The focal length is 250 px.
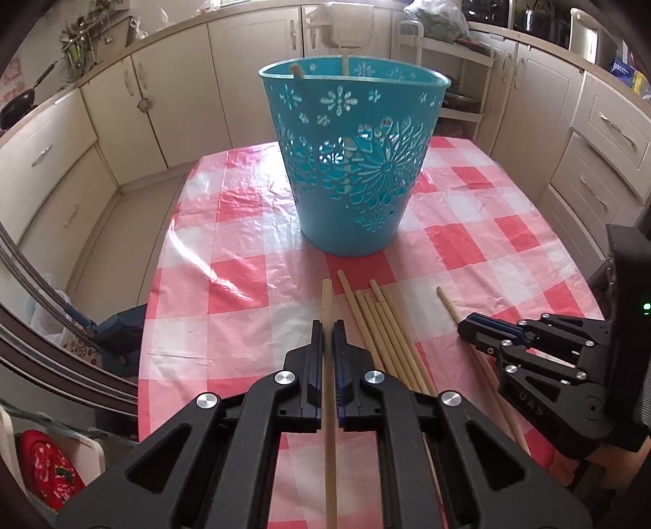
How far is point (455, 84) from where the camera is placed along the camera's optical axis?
2.429 feet

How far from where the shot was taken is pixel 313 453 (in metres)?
0.130

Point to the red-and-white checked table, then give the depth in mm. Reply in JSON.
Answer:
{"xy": [243, 253], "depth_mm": 234}

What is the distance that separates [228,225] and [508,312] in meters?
0.298

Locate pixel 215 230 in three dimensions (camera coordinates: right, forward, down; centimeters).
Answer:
(-11.8, 25.4, -3.7)

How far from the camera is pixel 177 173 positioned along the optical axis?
3.581ft

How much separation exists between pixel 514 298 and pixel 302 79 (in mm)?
253

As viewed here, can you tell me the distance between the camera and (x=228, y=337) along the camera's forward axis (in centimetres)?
18.3

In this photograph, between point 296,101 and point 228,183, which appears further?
point 228,183

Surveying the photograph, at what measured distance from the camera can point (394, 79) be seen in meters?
0.172

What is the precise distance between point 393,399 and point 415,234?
0.208m

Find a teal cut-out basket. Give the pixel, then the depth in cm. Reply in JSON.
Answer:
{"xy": [352, 163], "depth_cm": 14.4}

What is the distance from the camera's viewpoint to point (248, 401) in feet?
0.205

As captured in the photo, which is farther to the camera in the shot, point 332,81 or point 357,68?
point 357,68

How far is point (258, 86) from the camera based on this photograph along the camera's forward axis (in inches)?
32.76

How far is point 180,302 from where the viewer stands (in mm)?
199

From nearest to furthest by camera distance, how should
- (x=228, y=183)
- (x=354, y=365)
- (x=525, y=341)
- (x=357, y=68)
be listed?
1. (x=354, y=365)
2. (x=525, y=341)
3. (x=357, y=68)
4. (x=228, y=183)

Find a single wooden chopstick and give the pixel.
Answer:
(327, 301)

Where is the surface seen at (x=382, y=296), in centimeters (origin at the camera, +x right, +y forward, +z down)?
(4.9, 20.2, 2.6)
